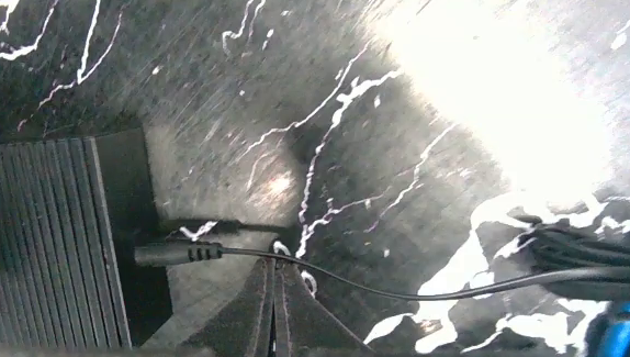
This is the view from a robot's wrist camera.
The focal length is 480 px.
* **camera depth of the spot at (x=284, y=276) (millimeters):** 122
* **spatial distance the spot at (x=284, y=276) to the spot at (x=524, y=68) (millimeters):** 87
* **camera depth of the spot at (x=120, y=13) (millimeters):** 145
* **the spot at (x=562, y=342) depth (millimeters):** 149
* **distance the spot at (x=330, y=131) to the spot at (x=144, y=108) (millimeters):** 60
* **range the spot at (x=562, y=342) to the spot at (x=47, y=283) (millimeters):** 158
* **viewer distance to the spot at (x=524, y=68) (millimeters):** 137
